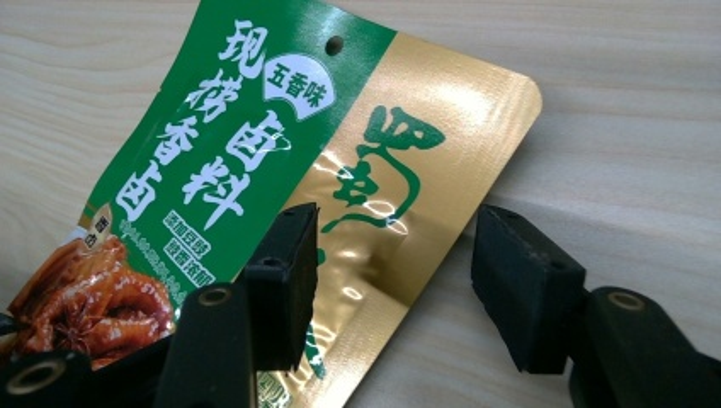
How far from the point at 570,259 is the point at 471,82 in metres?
0.070

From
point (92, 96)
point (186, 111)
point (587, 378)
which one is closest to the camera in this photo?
point (587, 378)

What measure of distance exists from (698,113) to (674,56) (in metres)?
0.019

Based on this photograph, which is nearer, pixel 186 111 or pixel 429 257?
pixel 429 257

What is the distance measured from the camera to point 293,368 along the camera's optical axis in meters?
0.077

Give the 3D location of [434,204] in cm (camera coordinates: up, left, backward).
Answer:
(0.0, -2.3, -11.6)

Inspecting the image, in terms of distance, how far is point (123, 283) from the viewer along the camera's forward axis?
0.148 metres

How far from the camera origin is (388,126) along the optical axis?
0.127 meters

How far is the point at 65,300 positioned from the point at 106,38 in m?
0.157

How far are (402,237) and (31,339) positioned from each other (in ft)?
0.574

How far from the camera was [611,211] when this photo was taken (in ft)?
0.347

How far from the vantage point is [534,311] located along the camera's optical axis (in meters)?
0.069

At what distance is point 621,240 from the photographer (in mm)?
104

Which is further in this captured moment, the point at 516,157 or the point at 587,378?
the point at 516,157

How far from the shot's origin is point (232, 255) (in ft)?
0.444

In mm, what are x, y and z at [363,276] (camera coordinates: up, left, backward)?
(-23, -1, -119)

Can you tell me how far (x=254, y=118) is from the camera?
0.151 meters

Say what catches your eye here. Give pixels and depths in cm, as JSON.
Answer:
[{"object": "gold panel", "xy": [408, 213], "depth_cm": 11.8}]
